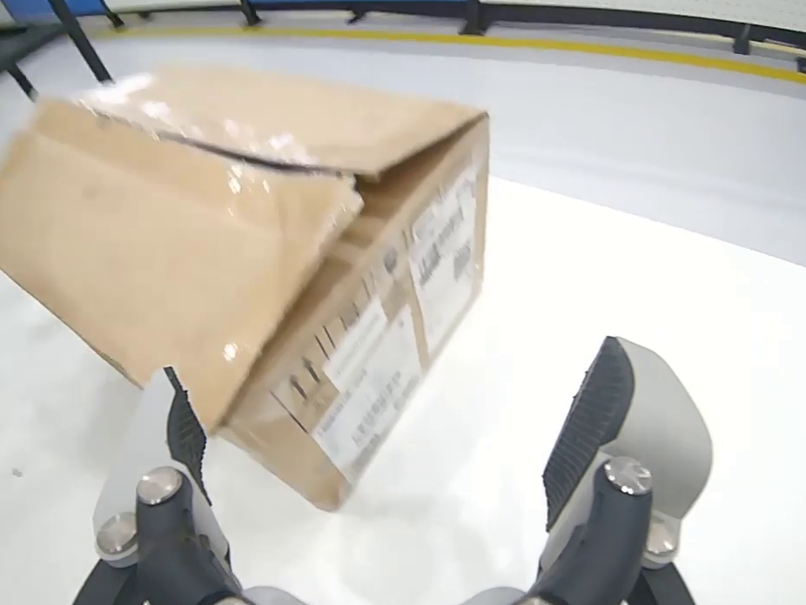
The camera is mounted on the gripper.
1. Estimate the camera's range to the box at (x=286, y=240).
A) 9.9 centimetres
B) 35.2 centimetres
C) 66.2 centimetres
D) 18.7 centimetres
D)
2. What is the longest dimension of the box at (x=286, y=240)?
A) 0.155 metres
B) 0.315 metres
B)
